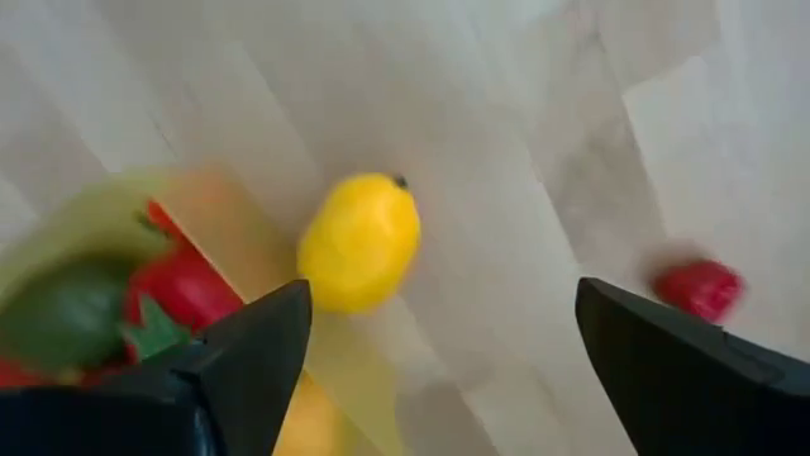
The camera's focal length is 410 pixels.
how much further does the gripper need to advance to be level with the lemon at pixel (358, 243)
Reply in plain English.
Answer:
In the gripper's forward direction, the gap from the tips to the lemon at pixel (358, 243) measures 6.2 cm.
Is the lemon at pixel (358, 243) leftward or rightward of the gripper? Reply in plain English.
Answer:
Aligning the TCP with the lemon at pixel (358, 243) requires a shift to the left.
